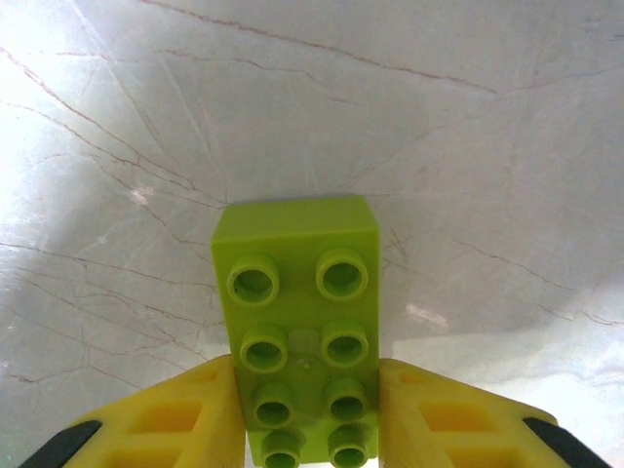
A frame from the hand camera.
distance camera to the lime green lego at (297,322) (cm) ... 7.8
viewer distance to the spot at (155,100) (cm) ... 7.9
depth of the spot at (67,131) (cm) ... 8.1
